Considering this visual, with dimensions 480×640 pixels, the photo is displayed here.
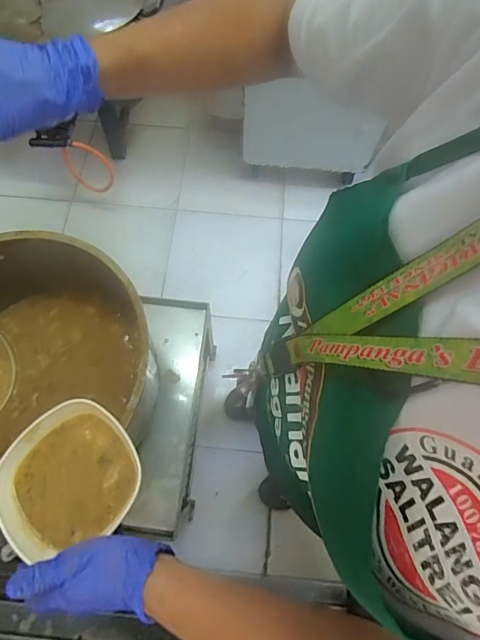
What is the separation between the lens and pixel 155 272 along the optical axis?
1474 mm

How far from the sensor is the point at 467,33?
0.203m

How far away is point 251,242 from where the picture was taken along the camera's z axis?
155.1 cm

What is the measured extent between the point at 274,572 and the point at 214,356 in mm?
573

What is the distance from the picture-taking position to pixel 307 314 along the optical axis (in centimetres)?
31.1

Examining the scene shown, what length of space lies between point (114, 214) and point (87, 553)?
1326 millimetres

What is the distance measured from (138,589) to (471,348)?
34.2 cm

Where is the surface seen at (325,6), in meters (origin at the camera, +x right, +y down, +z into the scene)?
(0.062, -0.230, 0.284)

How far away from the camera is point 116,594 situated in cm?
40.9

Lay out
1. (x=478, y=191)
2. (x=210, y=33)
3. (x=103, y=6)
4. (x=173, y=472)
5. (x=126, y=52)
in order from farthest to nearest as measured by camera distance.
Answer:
(x=103, y=6) → (x=173, y=472) → (x=210, y=33) → (x=126, y=52) → (x=478, y=191)

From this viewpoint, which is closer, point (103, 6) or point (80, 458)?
point (80, 458)

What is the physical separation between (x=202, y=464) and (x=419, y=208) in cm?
119.7

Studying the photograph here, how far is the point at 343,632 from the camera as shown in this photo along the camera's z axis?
364 millimetres

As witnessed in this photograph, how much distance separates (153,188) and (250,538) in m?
1.197

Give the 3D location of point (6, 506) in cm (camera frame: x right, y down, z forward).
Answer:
(-23.0, 17.5, 46.1)

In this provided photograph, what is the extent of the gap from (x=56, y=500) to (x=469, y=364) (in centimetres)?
43.2

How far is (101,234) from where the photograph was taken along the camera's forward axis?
1503 millimetres

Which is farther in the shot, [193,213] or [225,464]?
[193,213]

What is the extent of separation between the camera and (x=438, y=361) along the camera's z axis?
0.212m

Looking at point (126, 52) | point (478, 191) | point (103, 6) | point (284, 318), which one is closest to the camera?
point (478, 191)

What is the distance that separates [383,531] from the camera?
0.235 meters

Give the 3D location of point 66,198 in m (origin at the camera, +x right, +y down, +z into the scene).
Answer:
(-0.707, -0.514, 1.704)

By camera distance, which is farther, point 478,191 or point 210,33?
point 210,33
